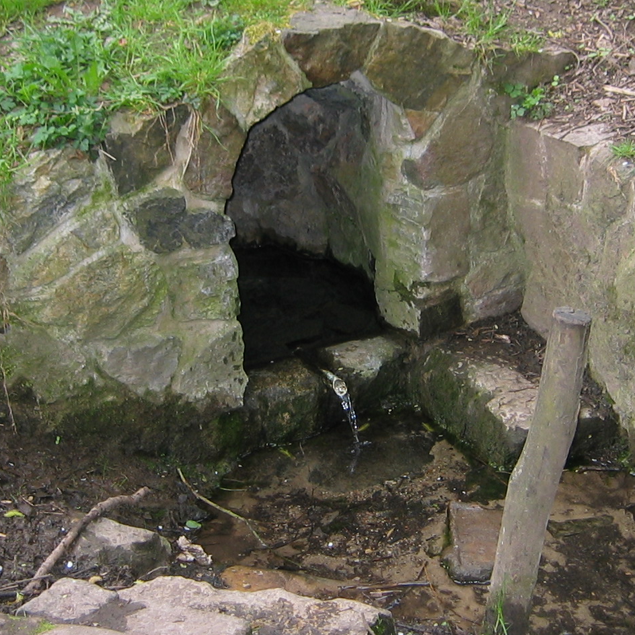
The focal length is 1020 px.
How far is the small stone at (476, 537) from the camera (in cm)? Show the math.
Endpoints: (476, 504), (465, 583)
Actual size ≈ 33.3 cm
Size in the image = √((476 − 465)² + (583 − 504)²) = 80 px
Depth = focal length × actual size ÷ size in the image = 1020 × 33.3 ÷ 80 = 424.6 cm
